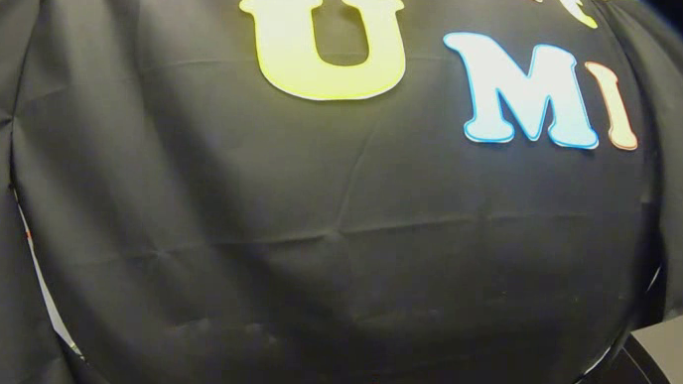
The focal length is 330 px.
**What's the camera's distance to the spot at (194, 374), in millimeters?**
It's roughly 510 mm from the lens.

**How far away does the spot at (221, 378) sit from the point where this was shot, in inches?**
The spot at (221, 378) sits about 20.9 in away.

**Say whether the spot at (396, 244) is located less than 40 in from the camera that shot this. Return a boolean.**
True

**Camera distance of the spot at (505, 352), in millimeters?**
Estimated at 649 mm.

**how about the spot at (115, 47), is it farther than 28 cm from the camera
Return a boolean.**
True

